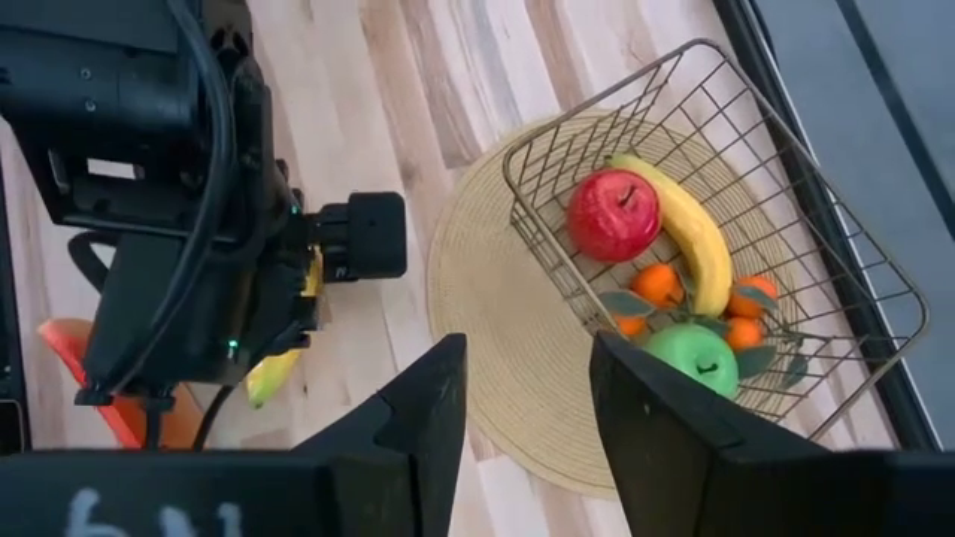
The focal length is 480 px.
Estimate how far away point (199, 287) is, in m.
0.203
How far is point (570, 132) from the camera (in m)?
0.489
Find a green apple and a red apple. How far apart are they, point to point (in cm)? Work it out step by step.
Green apple: pixel (690, 358), depth ~ 38.6 cm
Red apple: pixel (614, 214), depth ~ 40.0 cm
Difference in the image plane ~ 13.1 cm
Depth difference = 40.0 - 38.6 = 1.4 cm
Total distance = sqrt(difference in the image plane**2 + depth difference**2) = sqrt(13.1**2 + 1.4**2) = 13.2 cm
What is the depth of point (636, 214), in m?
0.401
